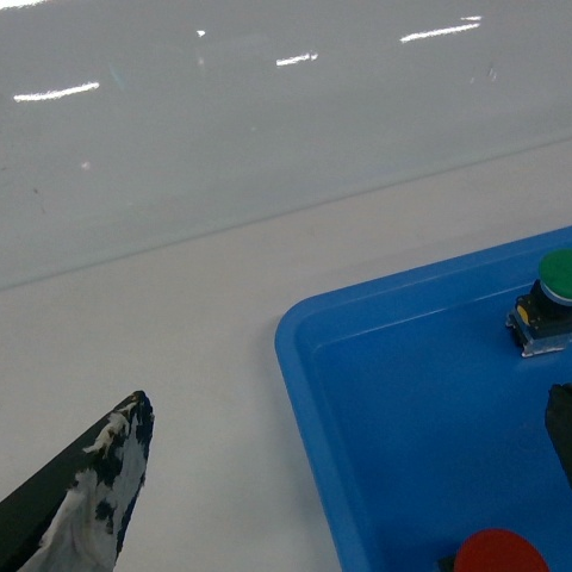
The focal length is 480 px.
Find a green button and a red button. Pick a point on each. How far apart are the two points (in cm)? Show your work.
Green button: at (571, 273), depth ~ 28.9 cm
Red button: at (495, 548), depth ~ 20.4 cm
Gap across the image ~ 14.5 cm
Depth gap = 28.9 - 20.4 = 8.5 cm
Straight-line distance = sqrt(gap across the image**2 + depth gap**2) = sqrt(14.5**2 + 8.5**2) = 16.8 cm
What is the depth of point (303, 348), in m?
0.340
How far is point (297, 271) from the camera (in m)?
0.410
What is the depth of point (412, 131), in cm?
47.4
